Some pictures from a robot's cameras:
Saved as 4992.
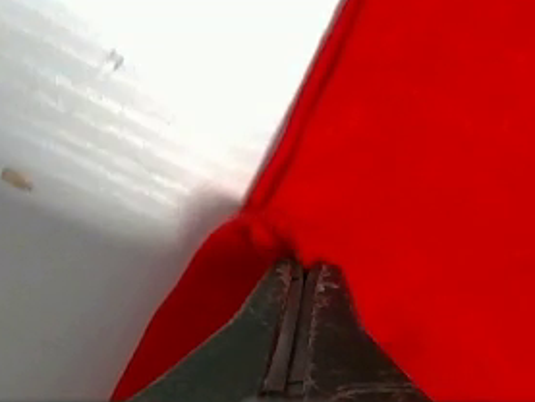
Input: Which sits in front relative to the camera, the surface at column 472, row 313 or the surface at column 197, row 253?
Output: The surface at column 197, row 253
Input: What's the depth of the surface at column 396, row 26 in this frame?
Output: 16.4 cm
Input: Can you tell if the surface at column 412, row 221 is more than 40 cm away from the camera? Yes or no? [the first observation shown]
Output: No
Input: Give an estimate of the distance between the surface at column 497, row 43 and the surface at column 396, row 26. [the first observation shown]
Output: 2.7 cm
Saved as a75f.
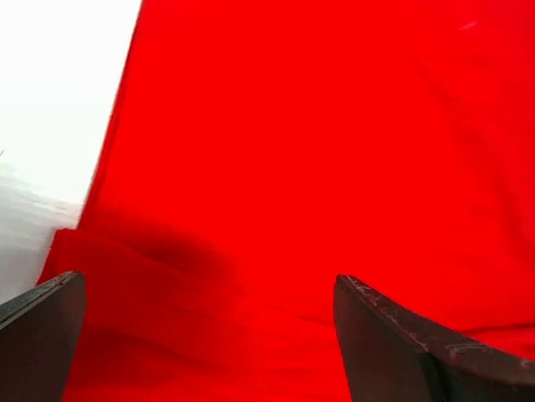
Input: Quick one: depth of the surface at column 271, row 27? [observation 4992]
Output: 15.6 cm
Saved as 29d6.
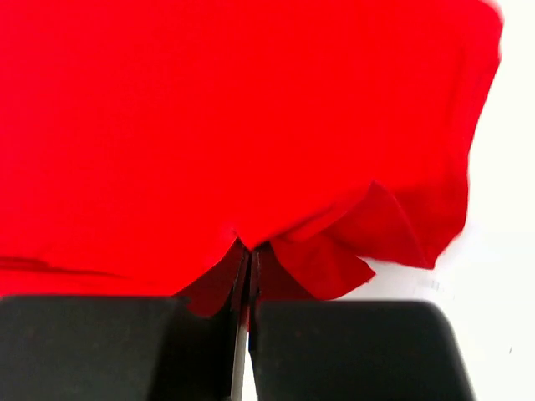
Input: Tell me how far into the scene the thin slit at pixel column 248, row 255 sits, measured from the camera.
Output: 11.5 cm
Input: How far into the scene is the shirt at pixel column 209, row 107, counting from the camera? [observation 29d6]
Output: 24.8 cm
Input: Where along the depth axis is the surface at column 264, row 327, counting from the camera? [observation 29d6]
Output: 3.3 cm
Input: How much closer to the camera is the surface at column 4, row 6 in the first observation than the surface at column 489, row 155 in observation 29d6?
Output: 7.9 cm
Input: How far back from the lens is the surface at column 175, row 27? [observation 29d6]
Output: 24.2 cm
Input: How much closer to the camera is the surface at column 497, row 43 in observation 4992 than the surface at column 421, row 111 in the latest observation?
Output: 5.0 cm
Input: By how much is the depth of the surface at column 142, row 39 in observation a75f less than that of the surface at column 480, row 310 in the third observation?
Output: 5.9 cm
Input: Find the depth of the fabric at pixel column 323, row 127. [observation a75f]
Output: 23.6 cm
